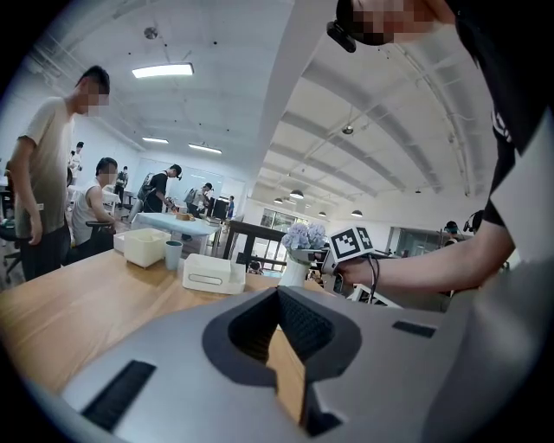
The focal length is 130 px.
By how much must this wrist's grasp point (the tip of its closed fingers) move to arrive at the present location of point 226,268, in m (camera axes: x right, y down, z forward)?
(-0.209, 0.137, 0.386)

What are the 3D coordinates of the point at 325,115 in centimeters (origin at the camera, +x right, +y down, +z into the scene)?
(118.4, -253.8, 250.9)

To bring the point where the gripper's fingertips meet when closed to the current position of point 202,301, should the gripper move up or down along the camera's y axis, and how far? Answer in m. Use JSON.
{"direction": "down", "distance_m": 0.232}

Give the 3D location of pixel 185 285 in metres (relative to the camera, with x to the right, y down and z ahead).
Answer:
(-0.350, 0.246, 0.421)

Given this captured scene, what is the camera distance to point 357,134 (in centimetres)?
271.9

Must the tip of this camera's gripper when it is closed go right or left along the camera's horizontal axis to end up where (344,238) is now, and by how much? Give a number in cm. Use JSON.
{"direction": "right", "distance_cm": 13.8}

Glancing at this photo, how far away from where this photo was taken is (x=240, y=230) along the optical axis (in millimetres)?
931

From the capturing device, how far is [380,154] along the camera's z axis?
3.057 metres

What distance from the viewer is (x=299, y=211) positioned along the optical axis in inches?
260.16

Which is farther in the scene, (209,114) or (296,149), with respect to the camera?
(296,149)

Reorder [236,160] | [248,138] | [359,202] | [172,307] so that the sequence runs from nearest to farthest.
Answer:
[172,307] < [248,138] < [236,160] < [359,202]

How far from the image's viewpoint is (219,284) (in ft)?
1.536

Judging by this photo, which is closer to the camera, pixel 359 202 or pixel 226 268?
pixel 226 268

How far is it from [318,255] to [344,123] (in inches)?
144.87

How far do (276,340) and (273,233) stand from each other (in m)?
0.758

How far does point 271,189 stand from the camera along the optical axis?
670.8 cm

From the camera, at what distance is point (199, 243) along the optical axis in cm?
328.9

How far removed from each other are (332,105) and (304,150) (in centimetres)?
218.5

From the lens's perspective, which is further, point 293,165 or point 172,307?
point 293,165

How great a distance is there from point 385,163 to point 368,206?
2.493m

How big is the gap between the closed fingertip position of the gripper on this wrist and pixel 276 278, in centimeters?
75.5

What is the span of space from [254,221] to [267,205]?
40.32 inches

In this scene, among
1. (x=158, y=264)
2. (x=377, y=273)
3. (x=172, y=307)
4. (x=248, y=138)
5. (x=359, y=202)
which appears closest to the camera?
(x=377, y=273)

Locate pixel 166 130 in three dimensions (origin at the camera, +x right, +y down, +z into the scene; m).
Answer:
(-4.563, -3.829, 3.834)

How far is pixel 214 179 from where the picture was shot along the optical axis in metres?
4.963

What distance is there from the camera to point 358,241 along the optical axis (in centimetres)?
23.9

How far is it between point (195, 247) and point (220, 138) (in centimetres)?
425.7
